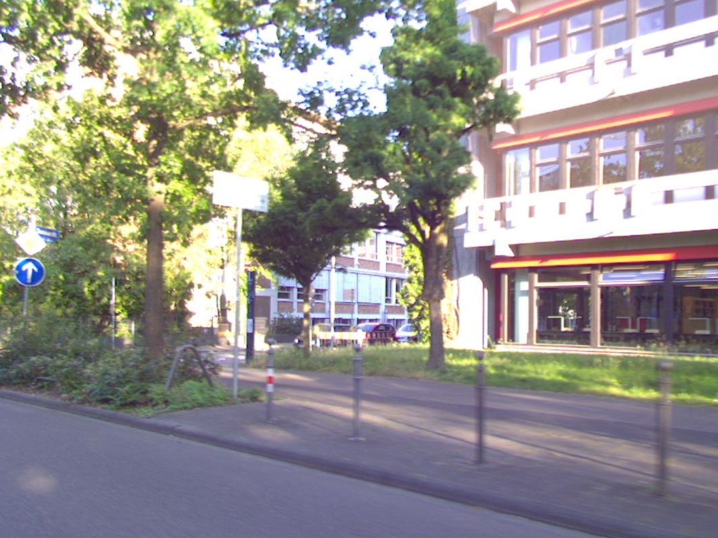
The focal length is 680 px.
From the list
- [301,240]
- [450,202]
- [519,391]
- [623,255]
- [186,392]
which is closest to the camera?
[186,392]

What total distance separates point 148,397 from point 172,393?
1.19 ft

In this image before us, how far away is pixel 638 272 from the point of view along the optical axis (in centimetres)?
2561

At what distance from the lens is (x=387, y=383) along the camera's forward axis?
13722 mm

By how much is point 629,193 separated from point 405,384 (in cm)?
1073

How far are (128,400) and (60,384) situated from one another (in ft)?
8.23

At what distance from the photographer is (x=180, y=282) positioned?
1334 inches

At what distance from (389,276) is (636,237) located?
43.9 m

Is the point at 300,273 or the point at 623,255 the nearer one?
the point at 300,273

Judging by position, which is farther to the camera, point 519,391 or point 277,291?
point 277,291

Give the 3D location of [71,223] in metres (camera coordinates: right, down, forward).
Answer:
(-12.98, -2.00, 31.97)

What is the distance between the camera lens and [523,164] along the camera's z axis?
79.7 feet

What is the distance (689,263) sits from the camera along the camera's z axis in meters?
19.8

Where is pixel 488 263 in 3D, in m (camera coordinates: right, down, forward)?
(4.98, -0.22, 25.71)

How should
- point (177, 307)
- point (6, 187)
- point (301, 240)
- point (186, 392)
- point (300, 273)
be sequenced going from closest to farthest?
point (186, 392)
point (301, 240)
point (300, 273)
point (6, 187)
point (177, 307)

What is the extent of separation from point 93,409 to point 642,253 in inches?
641

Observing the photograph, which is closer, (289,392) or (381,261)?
(289,392)

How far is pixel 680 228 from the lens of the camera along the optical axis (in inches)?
740

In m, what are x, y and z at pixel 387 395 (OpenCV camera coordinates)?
(0.51, 2.13, 11.64)

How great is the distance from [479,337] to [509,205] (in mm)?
5133

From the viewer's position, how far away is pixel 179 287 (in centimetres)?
3379

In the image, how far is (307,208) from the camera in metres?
18.7

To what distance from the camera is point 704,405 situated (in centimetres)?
1006
